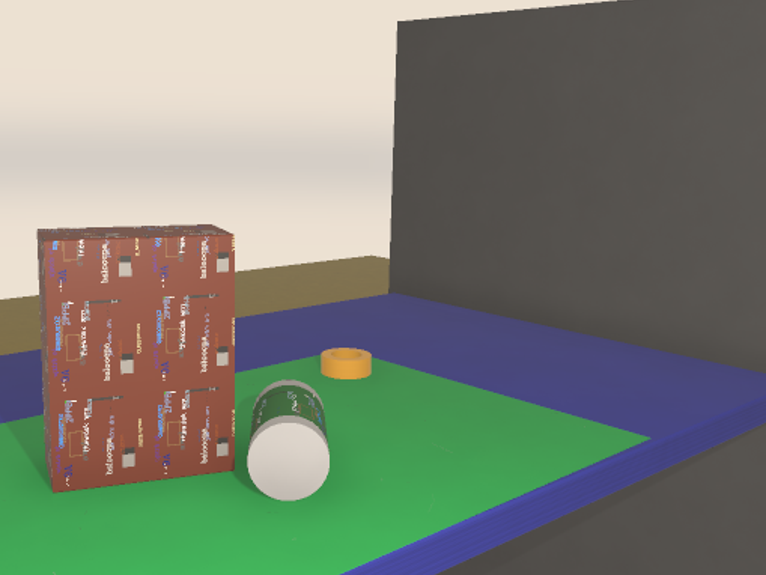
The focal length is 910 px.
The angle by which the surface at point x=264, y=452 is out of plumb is 0 deg.
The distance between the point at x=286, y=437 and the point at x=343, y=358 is 304 mm.
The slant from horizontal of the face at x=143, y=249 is 90 deg.
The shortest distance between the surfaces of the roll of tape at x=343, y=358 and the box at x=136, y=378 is 212 mm.
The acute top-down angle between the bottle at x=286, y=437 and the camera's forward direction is 6 deg.
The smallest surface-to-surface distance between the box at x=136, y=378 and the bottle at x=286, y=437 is 12 mm.
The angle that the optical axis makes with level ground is 11 deg.
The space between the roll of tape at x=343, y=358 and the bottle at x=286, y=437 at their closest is 153 mm.
